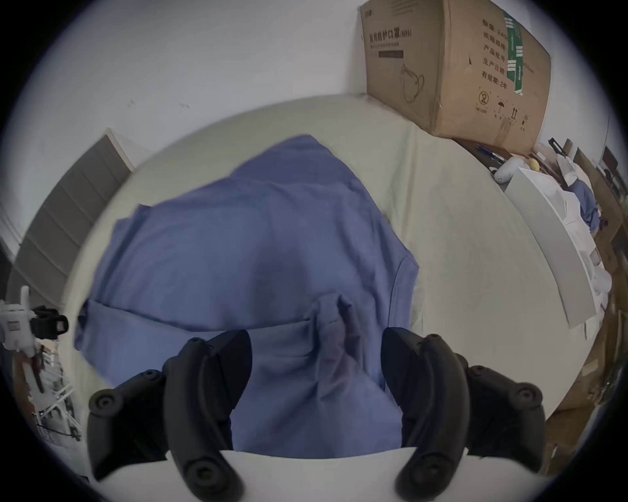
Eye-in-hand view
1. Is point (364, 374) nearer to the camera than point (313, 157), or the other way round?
point (364, 374)
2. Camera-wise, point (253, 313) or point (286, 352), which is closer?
point (286, 352)
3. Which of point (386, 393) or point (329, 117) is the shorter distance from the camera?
point (386, 393)
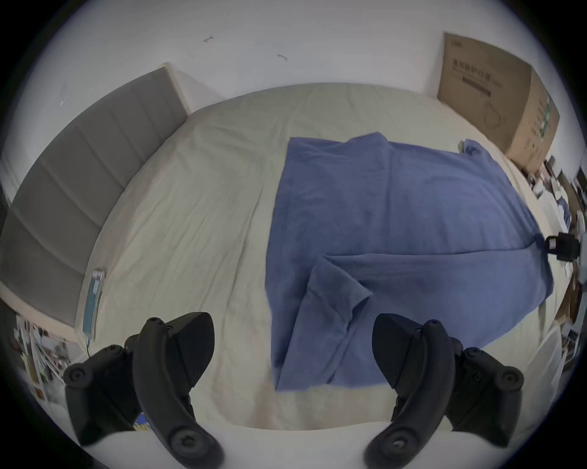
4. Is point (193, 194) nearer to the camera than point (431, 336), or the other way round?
point (431, 336)
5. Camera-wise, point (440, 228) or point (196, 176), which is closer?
point (440, 228)
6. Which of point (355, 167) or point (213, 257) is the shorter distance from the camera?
point (213, 257)
